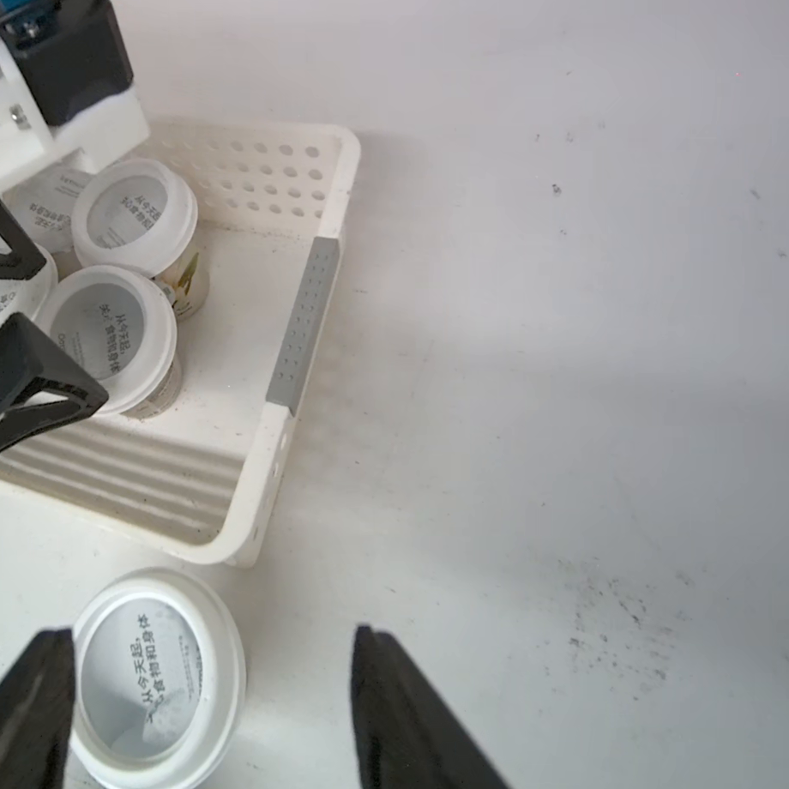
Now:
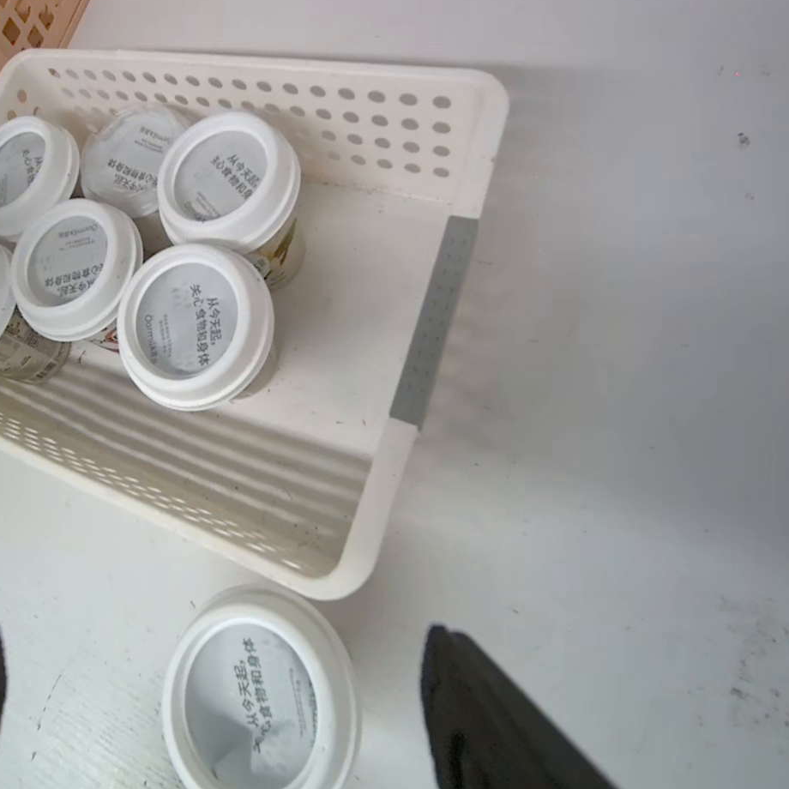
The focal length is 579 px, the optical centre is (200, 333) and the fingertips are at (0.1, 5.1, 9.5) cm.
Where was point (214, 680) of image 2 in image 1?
[112, 661]
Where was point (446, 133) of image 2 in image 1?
[319, 179]
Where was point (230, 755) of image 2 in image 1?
[126, 732]
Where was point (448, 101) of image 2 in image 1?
[317, 151]
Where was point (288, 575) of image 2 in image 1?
[177, 545]
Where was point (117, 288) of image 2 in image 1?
[33, 309]
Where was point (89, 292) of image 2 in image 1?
[5, 312]
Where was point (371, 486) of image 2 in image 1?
[249, 459]
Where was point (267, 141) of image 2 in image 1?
[167, 181]
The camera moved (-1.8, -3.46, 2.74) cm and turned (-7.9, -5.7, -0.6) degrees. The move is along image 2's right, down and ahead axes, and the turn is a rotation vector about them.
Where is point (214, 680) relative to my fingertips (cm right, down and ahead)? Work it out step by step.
In image 1: (112, 661)
Lens distortion: small
Without the rotation = (112, 661) rotated by (7.9, 5.7, 0.6) degrees = (171, 559)
Shift in y = 559 - 680 = -121 px
Pixels from centre = 559 - 333 = 226 px
Depth = (focal length · move down - pixels from centre · move ahead) / shift = (579 · (-3.46) - 226 · 2.74) / (-121) = (-2003.34 - 619.24) / (-121) = -2622.58 / (-121) = 21.7 cm
Right of the camera ≈ 0.5 cm
Down from the camera ≈ 12.2 cm
Offset = (right, down, depth) - fingertips = (0.5, 12.2, 21.7) - (0.1, 5.1, 9.5) = (0.4, 7.1, 12.2) cm
If I closed now, would that point be between the fingertips? no
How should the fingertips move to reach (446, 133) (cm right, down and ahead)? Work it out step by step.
In image 1: (319, 179)
Lens distortion: small
Without the rotation = (319, 179) rotated by (7.9, 5.7, 0.6) degrees = (390, 86)
Shift in x = 390 - 446 = -56 px
Pixels from centre = 390 - 200 = 190 px
Depth = (focal length · move right - pixels from centre · move ahead) / shift = (579 · (-1.8) - 190 · 2.74) / (-56) = (-1042.2 - 520.6) / (-56) = -1562.8 / (-56) = 27.9 cm
Right of the camera ≈ 11.8 cm
Down from the camera ≈ -9.0 cm
Offset = (right, down, depth) - fingertips = (11.8, -9.0, 27.9) - (0.1, 5.1, 9.5) = (11.7, -14.1, 18.4) cm
If I closed now, would that point be between the fingertips? no
